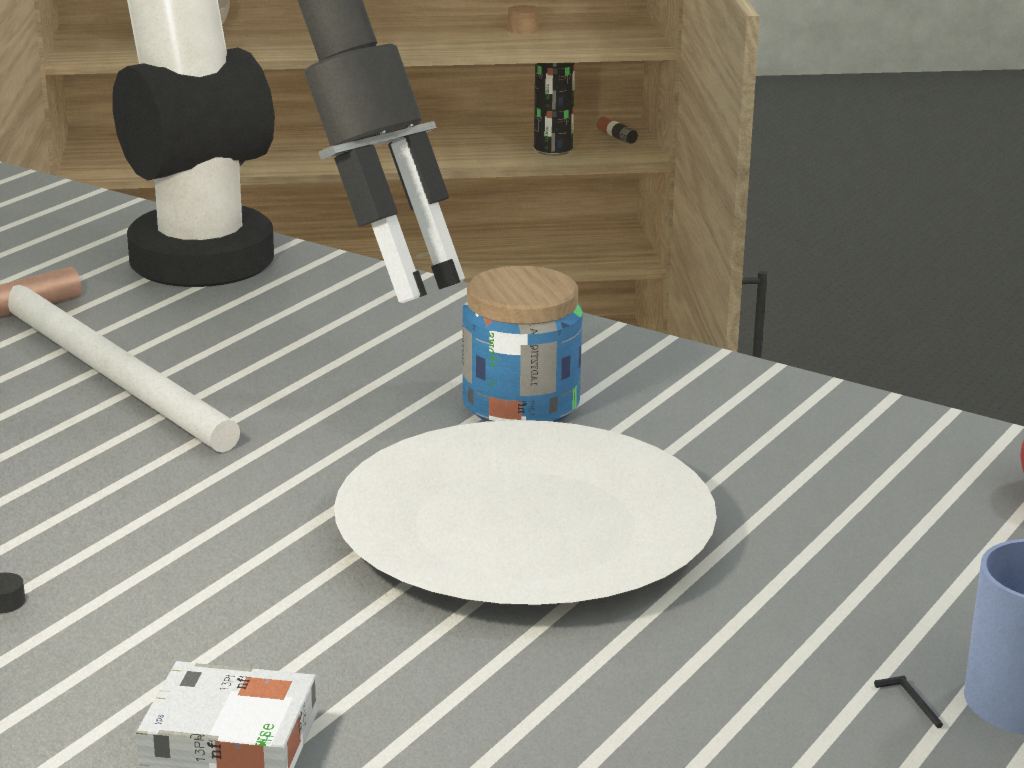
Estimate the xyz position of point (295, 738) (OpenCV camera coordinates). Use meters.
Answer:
(-0.118, 0.193, 1.062)

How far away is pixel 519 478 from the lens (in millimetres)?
1365

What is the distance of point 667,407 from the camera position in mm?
1481

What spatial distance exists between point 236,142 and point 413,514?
0.489 m

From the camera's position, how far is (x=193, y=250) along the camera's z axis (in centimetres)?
167.3

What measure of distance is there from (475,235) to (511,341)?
1380 mm

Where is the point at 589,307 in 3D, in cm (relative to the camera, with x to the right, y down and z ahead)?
(11.5, -11.4, 290.1)

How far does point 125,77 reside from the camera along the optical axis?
5.422 feet

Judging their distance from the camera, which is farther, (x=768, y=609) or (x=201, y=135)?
(x=201, y=135)

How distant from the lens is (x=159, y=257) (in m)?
1.678

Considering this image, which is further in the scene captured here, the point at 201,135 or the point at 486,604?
the point at 201,135

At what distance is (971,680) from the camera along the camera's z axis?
111.9cm

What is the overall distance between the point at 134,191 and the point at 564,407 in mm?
1438

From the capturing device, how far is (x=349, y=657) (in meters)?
1.164

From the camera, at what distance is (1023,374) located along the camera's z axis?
312.8 centimetres

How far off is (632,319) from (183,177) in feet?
4.312

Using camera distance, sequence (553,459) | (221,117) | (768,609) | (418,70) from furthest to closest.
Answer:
(418,70) > (221,117) > (553,459) > (768,609)
